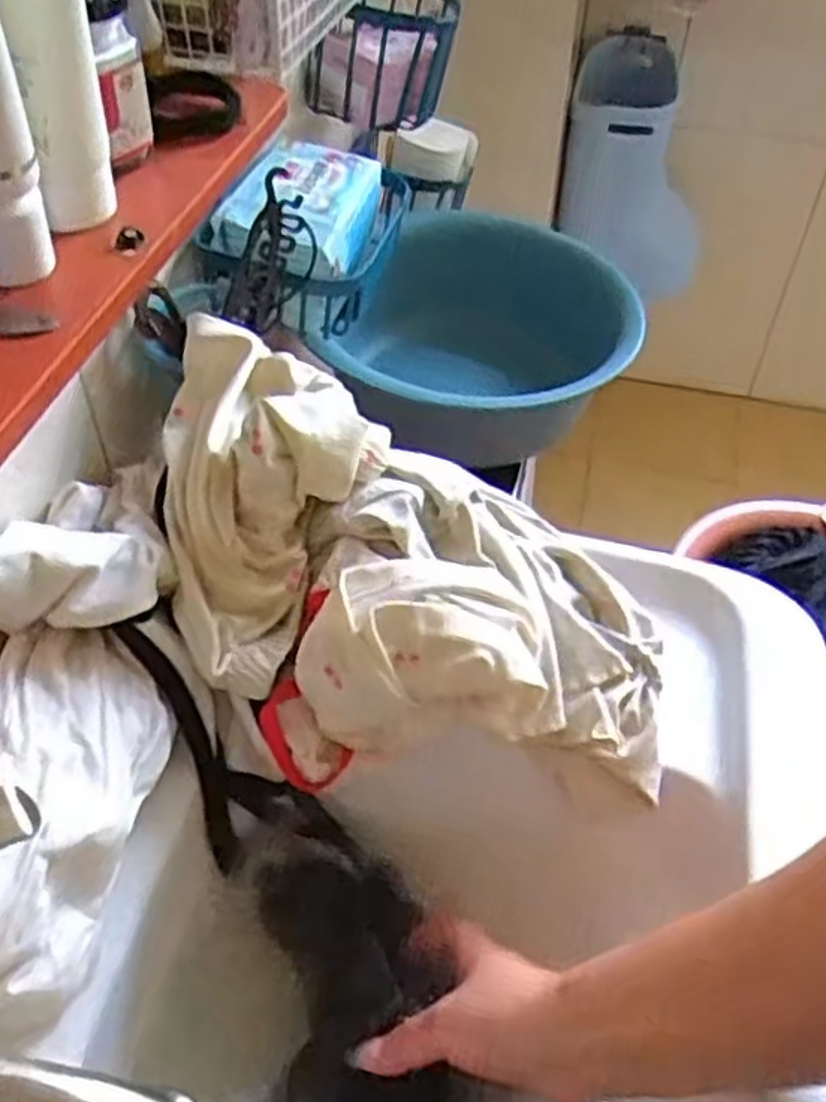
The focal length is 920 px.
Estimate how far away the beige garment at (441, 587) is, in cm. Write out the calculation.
Edge pixels: (163, 460), (657, 796)
Real span ≈ 33.6 cm
Span in the image = √((657 - 163)² + (796 - 460)²) = 597 px
Depth = focal length · real span / span in the image = 920 · 33.6 / 597 = 51.8 cm
